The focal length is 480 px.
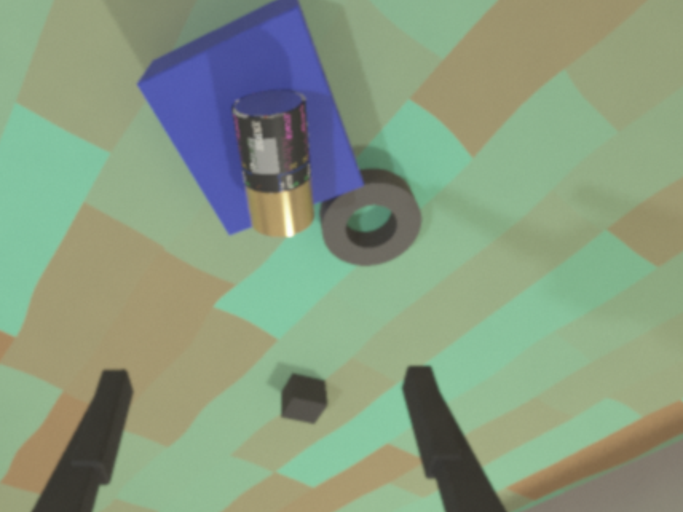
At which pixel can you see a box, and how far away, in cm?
(233,74), 21.4 cm

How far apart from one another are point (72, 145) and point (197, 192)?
0.077 m

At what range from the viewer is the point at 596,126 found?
0.299 metres

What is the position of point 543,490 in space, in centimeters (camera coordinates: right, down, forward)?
(22.8, 27.0, 57.7)

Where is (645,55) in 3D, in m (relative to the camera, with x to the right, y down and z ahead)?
(0.158, -0.106, 0.277)

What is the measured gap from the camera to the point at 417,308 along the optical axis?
14.77 inches

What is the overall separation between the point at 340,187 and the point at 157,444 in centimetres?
35.3

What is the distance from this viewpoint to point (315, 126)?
0.234 m

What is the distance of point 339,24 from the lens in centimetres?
24.5

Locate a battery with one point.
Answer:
(275,160)

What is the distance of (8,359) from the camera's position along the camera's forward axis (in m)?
0.363

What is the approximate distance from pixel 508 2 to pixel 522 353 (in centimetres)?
27.6

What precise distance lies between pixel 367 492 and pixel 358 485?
20mm

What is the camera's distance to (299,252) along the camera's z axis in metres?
0.330

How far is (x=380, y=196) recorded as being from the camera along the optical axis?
28.8 centimetres

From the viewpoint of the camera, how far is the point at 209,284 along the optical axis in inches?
13.31

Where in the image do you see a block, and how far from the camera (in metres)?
[303, 399], 0.391 metres
